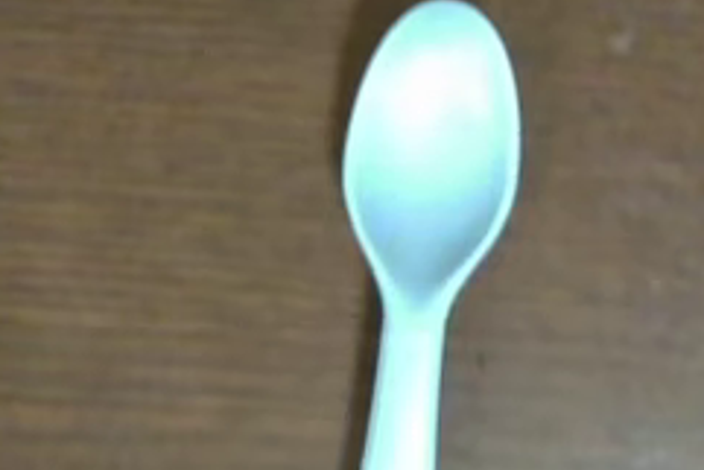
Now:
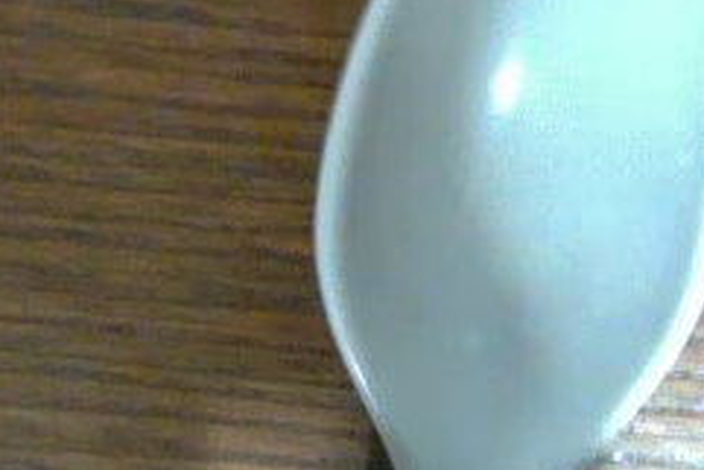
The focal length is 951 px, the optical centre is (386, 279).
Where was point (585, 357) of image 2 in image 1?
[459, 225]
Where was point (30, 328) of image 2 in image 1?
[214, 232]
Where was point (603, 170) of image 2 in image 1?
[460, 144]
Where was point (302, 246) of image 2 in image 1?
[338, 191]
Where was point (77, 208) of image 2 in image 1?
[238, 175]
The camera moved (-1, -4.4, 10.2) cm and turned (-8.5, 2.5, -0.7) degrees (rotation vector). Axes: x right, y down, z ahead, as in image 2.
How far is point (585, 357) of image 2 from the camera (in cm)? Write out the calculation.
Same point in image 1: (459, 225)
Lens distortion: small
Corrected for the turn = (459, 225) rotated by (8.5, -2.5, 0.7) degrees = (420, 82)
Disparity in y = 82 − 357 = -275 px
Pixels from centre = 82 − 279 = -197 px
Depth = (focal length × move down − pixels from centre × move ahead) ÷ disparity = (951 × (-4.4) − (-197) × 10.2) ÷ (-275) = (-4184.4 − (-2009.4)) ÷ (-275) = -2175 ÷ (-275) = 7.9 cm
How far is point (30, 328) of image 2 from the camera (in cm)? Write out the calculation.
Same point in image 1: (214, 232)
Lens distortion: small
Corrected for the turn = (214, 232) rotated by (8.5, -2.5, 0.7) degrees = (169, 85)
Disparity in y = 85 − 328 = -243 px
Pixels from centre = 85 − 279 = -194 px
Depth = (focal length × move down − pixels from centre × move ahead) ÷ disparity = (951 × (-4.4) − (-194) × 10.2) ÷ (-243) = (-4184.4 − (-1978.8)) ÷ (-243) = -2205.6 ÷ (-243) = 9.1 cm
